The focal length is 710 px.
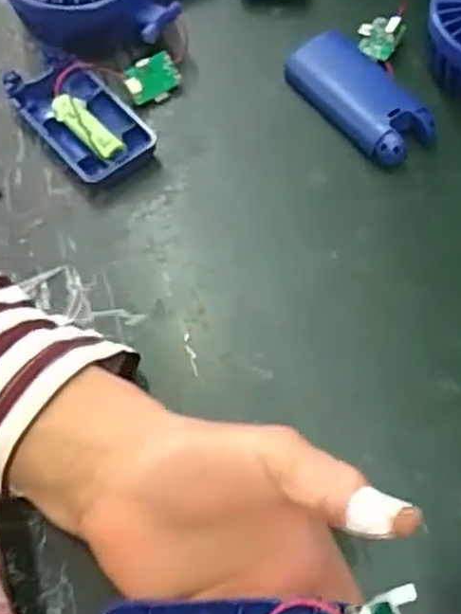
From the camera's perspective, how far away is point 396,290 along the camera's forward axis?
0.36 m

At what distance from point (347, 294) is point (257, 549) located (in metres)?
0.15

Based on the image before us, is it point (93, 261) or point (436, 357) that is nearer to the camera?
point (436, 357)

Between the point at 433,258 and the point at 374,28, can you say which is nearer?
the point at 433,258

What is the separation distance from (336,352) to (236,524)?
12.0cm

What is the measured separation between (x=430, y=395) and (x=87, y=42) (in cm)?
28.0

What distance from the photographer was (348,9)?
0.43m

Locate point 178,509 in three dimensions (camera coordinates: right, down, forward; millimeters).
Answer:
(-17, 72, 255)

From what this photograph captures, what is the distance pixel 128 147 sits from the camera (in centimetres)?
39.2

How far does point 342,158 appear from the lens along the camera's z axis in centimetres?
39.7

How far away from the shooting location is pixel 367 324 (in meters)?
0.35

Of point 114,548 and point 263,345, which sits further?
point 263,345

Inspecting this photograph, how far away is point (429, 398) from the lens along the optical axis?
33.6cm

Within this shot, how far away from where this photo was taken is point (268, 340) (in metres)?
0.35

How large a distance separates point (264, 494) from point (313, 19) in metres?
0.31

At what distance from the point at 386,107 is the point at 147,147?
133mm

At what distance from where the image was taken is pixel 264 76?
0.43 meters

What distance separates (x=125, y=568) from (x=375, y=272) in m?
0.19

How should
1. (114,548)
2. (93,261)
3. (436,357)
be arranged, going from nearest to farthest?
1. (114,548)
2. (436,357)
3. (93,261)

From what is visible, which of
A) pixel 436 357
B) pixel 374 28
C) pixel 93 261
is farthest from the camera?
pixel 374 28

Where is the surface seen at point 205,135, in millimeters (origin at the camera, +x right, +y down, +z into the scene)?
(-13, -99, 413)

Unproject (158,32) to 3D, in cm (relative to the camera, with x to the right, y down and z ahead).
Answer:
(-4.0, -16.0, 42.0)

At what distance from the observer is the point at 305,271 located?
371mm
